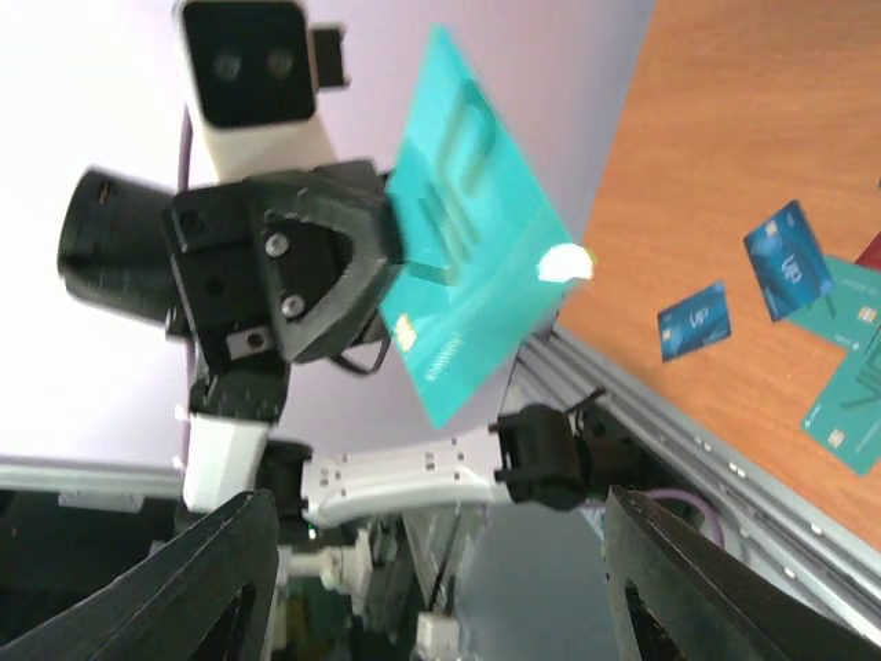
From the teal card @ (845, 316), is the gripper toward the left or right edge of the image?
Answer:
left
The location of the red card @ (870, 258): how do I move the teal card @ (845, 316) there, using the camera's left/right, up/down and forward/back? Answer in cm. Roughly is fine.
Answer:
1 right, then 4 up, then 1 back
